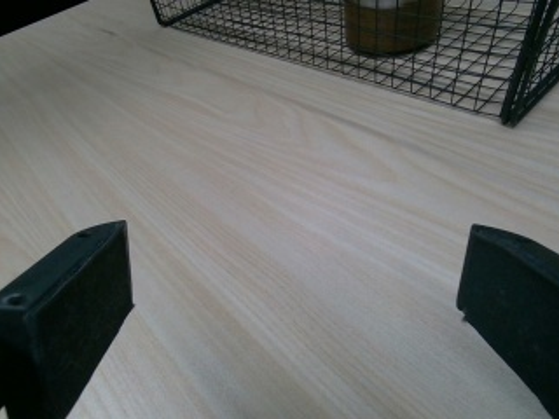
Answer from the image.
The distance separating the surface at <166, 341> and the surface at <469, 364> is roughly 10.9 centimetres.
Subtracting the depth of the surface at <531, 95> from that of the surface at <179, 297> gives -5.6 centimetres.
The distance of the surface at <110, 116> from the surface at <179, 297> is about 19.1 centimetres.
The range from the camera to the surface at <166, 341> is 14.9 centimetres.
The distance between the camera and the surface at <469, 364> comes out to 12.8 centimetres.
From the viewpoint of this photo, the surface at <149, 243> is 18.7 centimetres away.
